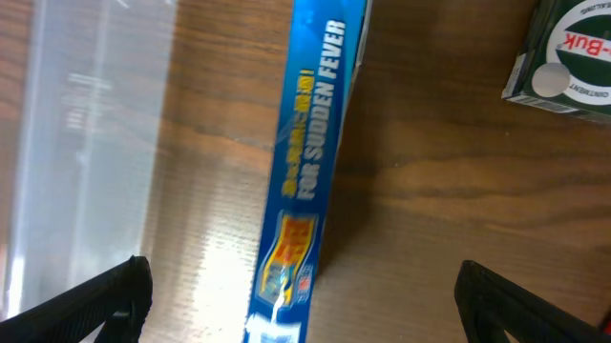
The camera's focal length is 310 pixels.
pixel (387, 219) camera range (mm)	205
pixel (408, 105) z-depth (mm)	198
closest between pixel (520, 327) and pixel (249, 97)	pixel (520, 327)
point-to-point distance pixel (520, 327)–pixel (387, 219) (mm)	137
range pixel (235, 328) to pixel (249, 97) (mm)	166
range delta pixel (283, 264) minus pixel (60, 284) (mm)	-133
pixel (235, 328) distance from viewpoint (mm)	226
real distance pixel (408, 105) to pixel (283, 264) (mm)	139
